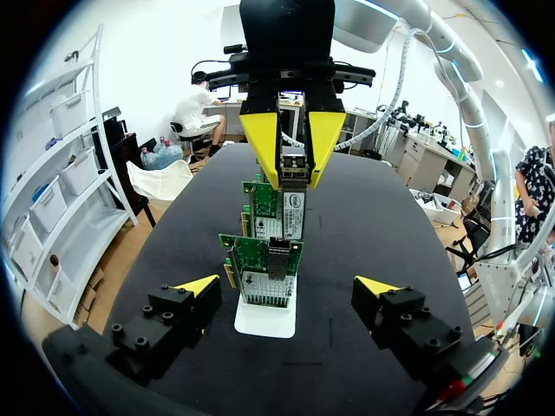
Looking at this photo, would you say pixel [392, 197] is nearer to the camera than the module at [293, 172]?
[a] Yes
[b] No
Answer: b
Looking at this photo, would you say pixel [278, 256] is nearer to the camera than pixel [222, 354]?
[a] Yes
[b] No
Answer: a
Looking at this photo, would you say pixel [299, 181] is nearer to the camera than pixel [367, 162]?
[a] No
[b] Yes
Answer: b
